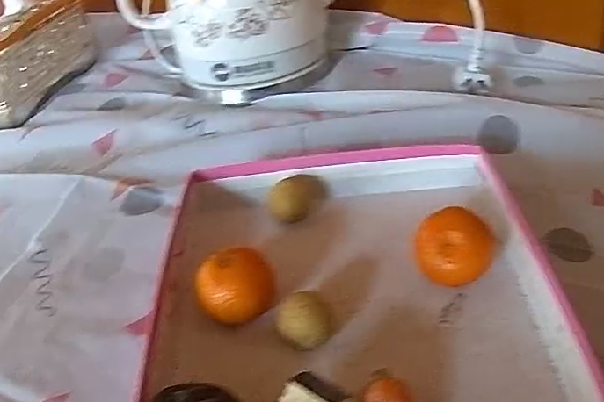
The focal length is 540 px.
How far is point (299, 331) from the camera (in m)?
0.247
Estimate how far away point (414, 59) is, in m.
0.523
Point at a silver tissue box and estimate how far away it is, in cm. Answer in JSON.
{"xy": [1, 73], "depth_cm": 44.0}
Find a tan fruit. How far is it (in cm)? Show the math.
Location: (303, 319)
Endpoints: (283, 299), (325, 341)
Apparent size = √((325 - 283)² + (341 - 299)²) = 59 px
Real size ≈ 2.8 cm
Depth = focal length · real size / apparent size = 540 · 2.8 / 59 = 25.6 cm
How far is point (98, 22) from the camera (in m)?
0.621
